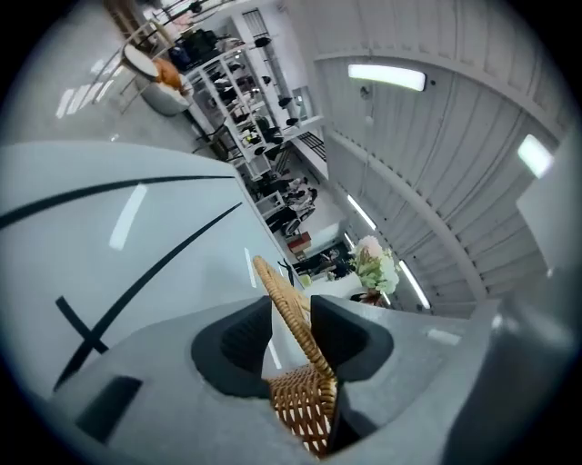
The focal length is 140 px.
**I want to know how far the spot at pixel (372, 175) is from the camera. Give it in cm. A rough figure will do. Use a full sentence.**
The estimated depth of the spot at pixel (372, 175) from the camera is 278 centimetres.

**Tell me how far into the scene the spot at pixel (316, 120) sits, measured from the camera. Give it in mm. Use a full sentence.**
The spot at pixel (316, 120) has a depth from the camera of 2835 millimetres.

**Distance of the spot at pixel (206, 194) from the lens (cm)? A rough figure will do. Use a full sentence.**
Relative to the camera, the spot at pixel (206, 194) sits at a depth of 21 centimetres.

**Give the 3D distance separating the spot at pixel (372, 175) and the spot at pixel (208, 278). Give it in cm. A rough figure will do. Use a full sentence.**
The vector from the spot at pixel (372, 175) to the spot at pixel (208, 278) has a length of 356 centimetres.

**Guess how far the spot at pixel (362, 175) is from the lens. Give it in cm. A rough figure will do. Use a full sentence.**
Looking through the camera, the spot at pixel (362, 175) is about 316 centimetres away.

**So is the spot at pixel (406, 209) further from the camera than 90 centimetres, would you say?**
Yes.

